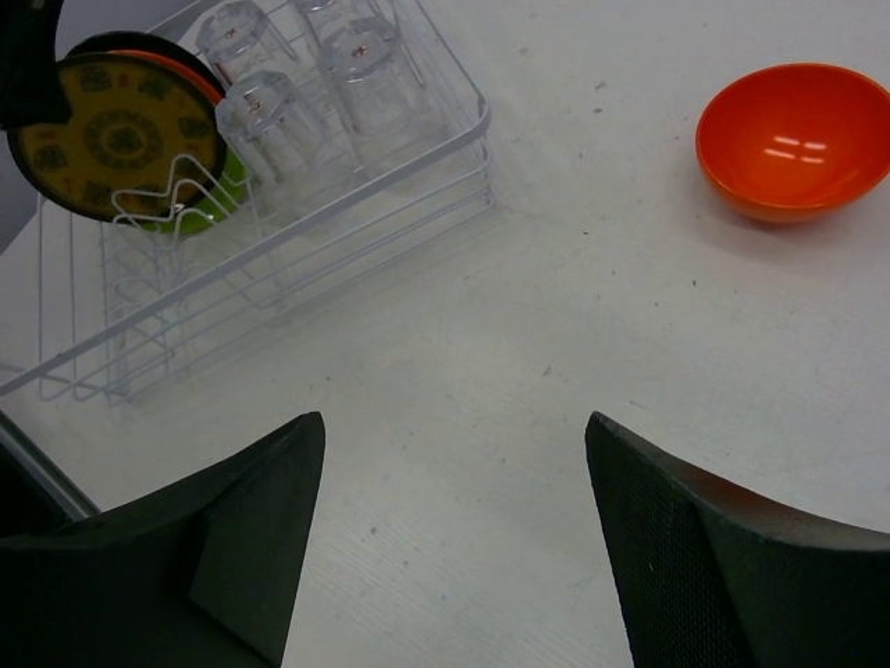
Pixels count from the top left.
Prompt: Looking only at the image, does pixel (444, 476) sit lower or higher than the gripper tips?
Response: lower

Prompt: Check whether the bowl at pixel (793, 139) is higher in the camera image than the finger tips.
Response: yes

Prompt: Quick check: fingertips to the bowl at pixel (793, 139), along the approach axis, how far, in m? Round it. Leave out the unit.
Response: 0.25

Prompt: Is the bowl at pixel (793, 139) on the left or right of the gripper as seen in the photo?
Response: right

